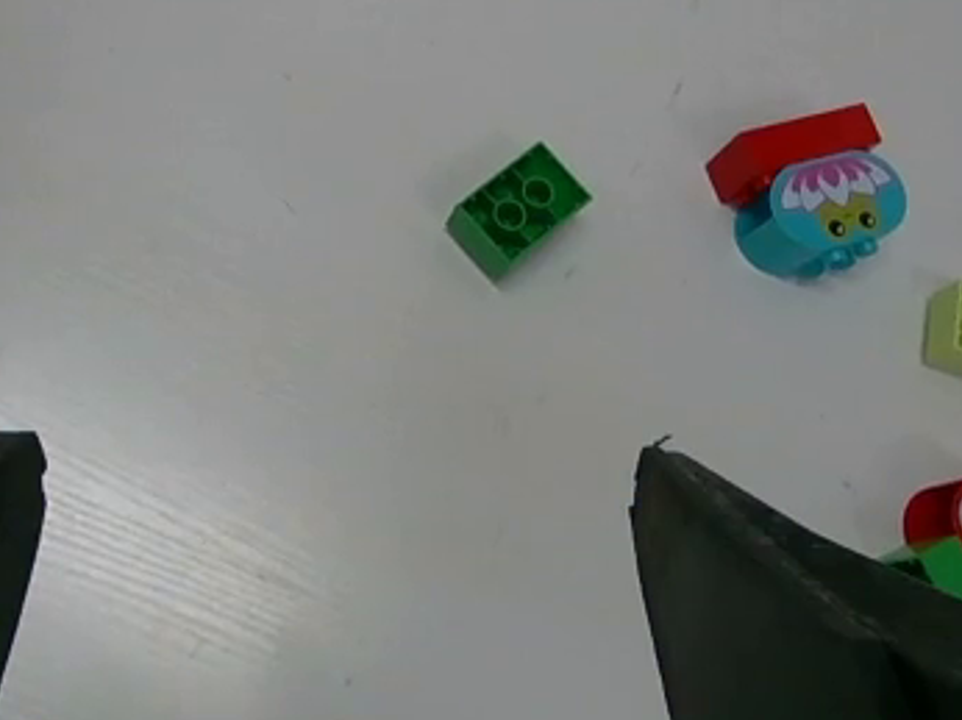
length of the small green brick near <501, 223> - 5 cm
grip width for the small green brick near <501, 223> - 3 cm
lens-to-small green brick near <501, 223> distance - 43 cm
